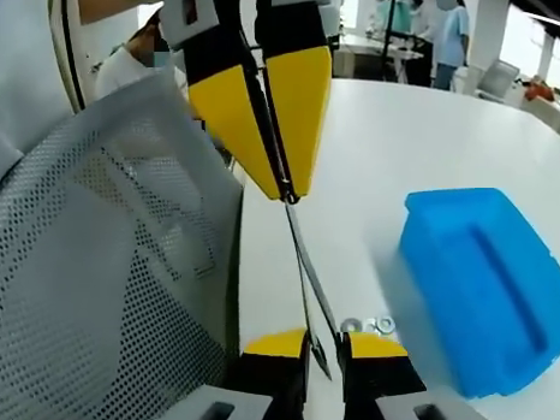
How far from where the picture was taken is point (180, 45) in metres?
0.073

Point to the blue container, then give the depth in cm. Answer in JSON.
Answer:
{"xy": [488, 285], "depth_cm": 16.0}

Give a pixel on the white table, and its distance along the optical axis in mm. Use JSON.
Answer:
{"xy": [416, 164], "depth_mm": 307}

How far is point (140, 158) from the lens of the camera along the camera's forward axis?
181mm

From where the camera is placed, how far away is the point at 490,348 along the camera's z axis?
0.087 metres

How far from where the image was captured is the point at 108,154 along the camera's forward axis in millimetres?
157

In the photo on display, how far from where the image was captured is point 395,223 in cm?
23.0

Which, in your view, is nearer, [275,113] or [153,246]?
[275,113]

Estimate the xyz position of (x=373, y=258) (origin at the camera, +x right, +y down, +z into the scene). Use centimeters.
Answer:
(7.8, 4.2, 20.3)

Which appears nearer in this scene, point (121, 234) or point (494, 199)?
point (121, 234)

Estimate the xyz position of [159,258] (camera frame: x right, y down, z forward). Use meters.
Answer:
(-0.094, 0.036, 0.177)

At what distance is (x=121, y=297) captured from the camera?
13.9 cm

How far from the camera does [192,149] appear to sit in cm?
23.2

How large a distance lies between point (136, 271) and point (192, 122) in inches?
5.96

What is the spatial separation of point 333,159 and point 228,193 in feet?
0.465

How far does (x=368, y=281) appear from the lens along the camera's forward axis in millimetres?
187

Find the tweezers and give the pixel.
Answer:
(304, 259)

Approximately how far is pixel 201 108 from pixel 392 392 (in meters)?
0.101

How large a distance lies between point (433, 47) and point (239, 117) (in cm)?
249.0
